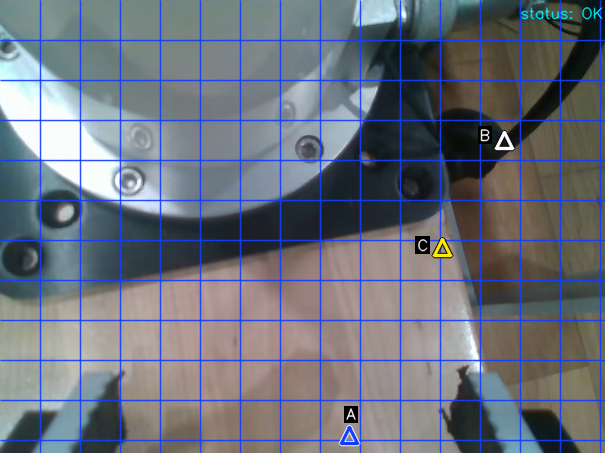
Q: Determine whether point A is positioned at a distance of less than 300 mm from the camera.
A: Yes.
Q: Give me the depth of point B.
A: 188 mm.
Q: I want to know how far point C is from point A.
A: 66 mm.
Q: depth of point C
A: 189 mm.
